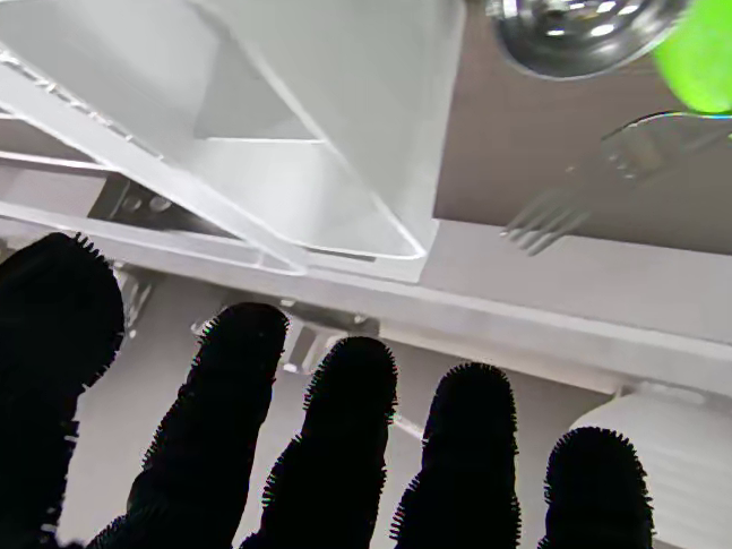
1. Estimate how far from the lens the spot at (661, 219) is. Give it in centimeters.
39
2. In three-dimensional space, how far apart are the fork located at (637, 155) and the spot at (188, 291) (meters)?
0.38
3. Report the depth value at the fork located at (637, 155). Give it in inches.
13
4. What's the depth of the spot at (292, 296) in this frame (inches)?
20
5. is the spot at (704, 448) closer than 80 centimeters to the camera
yes
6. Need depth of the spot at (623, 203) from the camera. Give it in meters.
0.38
